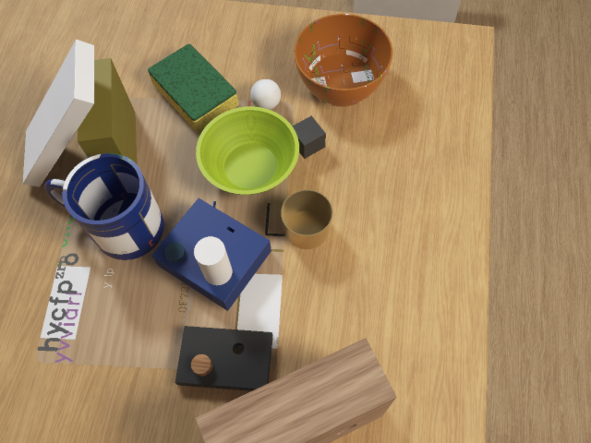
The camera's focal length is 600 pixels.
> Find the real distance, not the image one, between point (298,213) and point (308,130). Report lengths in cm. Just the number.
11
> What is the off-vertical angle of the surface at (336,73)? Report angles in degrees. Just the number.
90
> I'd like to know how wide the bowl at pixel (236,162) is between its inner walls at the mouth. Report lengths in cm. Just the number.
11
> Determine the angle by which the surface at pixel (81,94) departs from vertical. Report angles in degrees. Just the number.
52
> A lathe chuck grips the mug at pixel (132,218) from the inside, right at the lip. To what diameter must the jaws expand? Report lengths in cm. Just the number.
8
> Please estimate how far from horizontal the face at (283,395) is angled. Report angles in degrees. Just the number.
0
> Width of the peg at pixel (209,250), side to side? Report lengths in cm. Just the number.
3
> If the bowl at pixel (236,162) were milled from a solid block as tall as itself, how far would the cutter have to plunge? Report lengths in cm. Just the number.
4
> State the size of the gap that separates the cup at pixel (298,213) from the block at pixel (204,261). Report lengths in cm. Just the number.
2
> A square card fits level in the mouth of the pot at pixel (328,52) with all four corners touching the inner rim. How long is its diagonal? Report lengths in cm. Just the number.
12
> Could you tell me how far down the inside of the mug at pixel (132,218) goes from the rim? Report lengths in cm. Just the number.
10
